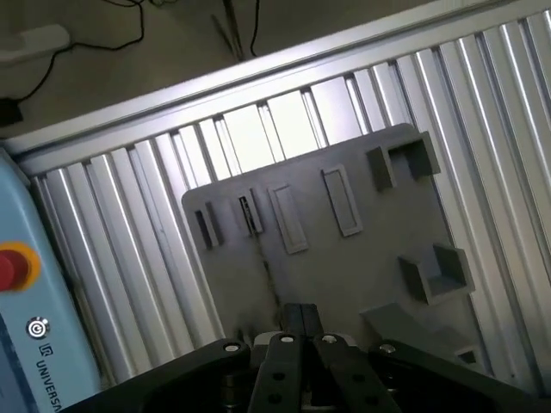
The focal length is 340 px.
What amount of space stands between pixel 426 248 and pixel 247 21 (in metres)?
1.093

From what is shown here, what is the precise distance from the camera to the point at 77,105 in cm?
115.2

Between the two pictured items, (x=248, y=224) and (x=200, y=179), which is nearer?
(x=248, y=224)

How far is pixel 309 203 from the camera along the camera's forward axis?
0.936 ft

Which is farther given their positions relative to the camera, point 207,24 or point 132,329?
point 207,24

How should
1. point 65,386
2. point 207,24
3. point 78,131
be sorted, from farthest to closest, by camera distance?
1. point 207,24
2. point 78,131
3. point 65,386

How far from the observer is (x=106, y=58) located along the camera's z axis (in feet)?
3.786

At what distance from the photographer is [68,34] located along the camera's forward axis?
1142 mm

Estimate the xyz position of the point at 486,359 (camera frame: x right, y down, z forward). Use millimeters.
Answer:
(190, 134, 300)

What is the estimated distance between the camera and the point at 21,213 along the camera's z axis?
249 millimetres

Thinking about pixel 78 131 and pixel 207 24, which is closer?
pixel 78 131

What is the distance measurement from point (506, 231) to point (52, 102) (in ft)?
4.435

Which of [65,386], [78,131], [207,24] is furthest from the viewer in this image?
[207,24]

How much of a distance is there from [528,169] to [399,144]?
0.143 metres

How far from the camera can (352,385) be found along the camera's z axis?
80 millimetres

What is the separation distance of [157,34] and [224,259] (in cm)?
113.6

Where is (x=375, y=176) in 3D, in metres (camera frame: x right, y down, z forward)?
(0.084, -0.028, 0.281)

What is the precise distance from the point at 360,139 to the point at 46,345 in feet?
0.968

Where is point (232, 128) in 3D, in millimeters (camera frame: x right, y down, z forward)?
(-37, -71, 293)

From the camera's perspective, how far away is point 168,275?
0.960 feet

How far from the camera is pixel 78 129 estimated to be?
28.9 centimetres

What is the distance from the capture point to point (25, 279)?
9.83 inches

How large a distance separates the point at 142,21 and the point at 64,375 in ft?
4.005
